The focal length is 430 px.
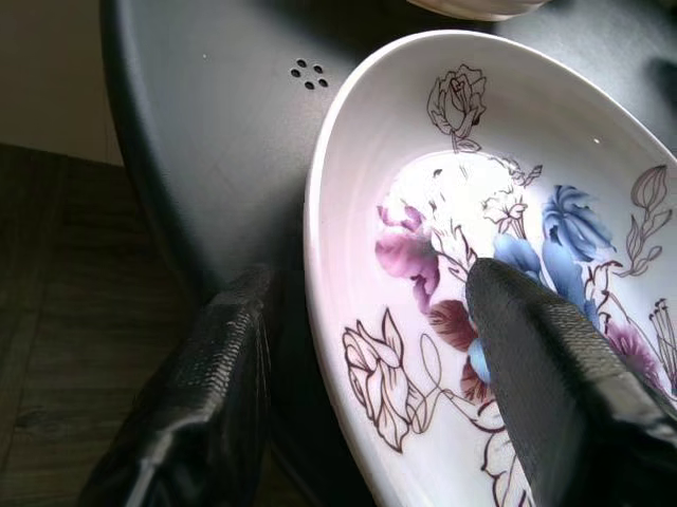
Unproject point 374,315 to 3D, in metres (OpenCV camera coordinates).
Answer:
(0.011, 0.020, 0.127)

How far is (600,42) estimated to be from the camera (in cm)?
34.9

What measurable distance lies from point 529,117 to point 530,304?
14.0 cm

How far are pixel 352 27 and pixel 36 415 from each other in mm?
764

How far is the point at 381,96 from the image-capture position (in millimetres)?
140

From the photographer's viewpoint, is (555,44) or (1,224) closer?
(555,44)

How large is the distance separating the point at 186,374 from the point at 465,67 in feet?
0.499

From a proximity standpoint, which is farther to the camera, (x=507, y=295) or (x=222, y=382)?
(x=507, y=295)

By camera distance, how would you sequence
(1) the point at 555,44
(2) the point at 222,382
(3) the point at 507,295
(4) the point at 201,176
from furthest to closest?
(1) the point at 555,44, (4) the point at 201,176, (3) the point at 507,295, (2) the point at 222,382

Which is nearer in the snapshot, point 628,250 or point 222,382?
point 222,382

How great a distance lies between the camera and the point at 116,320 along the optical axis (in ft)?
2.613

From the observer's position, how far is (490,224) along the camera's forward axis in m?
0.170

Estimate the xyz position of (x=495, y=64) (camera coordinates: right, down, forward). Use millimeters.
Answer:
(63, -74, 170)

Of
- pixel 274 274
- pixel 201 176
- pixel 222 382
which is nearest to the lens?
pixel 222 382

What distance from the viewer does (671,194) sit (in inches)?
8.00

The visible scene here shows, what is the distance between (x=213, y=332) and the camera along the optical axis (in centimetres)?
7.0

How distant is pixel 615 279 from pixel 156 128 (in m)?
0.195

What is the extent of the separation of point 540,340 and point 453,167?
0.113 m

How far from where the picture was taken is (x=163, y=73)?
0.462ft

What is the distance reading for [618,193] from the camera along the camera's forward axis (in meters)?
0.205

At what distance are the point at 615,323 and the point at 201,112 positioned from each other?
0.183 m

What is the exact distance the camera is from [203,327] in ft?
0.235

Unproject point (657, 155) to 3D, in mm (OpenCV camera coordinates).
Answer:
(145, -43, 194)
